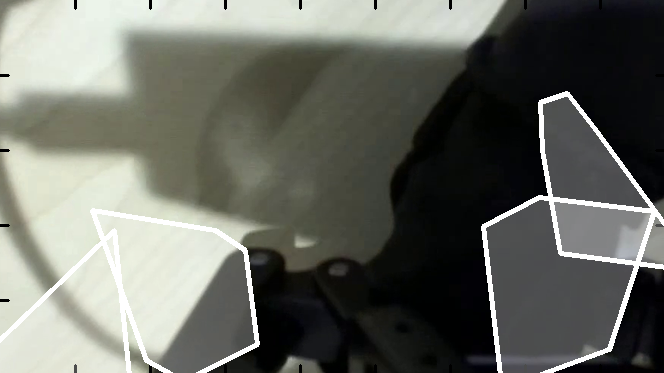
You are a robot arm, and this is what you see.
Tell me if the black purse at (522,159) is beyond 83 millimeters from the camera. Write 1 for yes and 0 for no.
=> 1
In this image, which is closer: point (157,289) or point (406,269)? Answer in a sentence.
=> It looks like point (406,269) is nearer.
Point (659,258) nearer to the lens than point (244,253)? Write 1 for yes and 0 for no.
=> 0
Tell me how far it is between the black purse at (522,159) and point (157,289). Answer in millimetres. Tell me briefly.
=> approx 104 millimeters
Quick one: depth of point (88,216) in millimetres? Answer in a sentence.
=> That's 146 millimeters.
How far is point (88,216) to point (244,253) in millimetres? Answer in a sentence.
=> My estimate is 45 millimeters.
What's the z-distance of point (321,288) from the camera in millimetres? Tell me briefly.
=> Approximately 118 millimeters.
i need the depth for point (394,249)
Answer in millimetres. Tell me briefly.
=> 130 millimeters, roughly.
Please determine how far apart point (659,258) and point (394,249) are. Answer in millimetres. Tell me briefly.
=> Somewhere around 115 millimeters.
